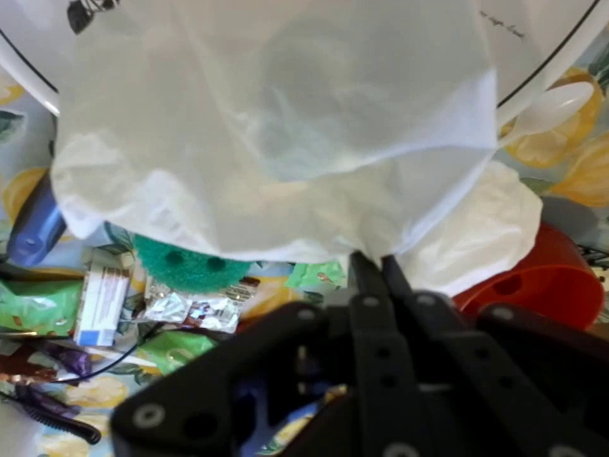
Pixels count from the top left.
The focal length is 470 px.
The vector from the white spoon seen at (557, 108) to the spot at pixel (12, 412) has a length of 65.4cm.
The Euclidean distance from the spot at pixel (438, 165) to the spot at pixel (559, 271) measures 34.0cm.
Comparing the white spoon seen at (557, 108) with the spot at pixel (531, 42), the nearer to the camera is the spot at pixel (531, 42).
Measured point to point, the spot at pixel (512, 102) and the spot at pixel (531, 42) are 3.1cm apart.
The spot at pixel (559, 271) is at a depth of 42.1cm.
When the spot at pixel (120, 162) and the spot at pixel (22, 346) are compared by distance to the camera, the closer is the spot at pixel (120, 162).
